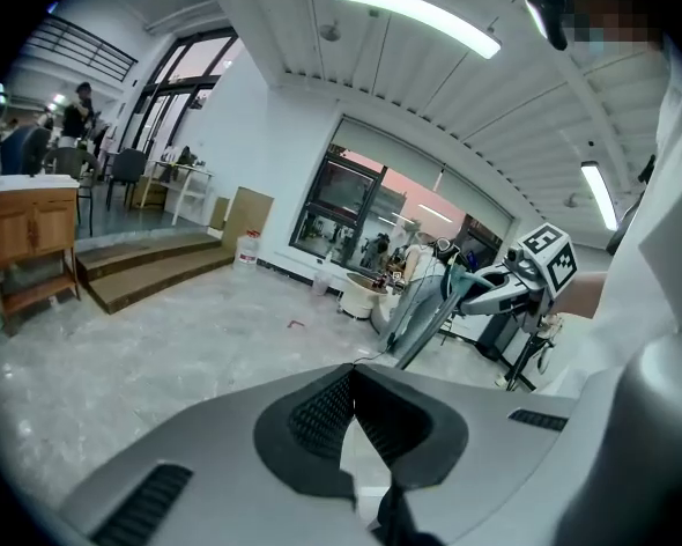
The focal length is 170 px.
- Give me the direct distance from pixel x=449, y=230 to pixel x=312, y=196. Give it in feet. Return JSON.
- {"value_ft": 8}
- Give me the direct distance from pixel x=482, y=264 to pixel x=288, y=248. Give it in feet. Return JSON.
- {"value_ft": 11}
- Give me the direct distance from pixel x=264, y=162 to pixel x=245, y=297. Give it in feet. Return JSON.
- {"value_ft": 7}
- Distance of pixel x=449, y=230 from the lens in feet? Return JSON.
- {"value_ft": 9}
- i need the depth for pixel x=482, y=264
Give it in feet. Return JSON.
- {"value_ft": 9}
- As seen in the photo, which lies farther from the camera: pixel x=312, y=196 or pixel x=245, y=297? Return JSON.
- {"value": "pixel x=312, y=196"}
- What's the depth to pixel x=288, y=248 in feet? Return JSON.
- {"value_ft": 8}
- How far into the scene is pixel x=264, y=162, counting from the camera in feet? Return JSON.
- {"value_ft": 8}
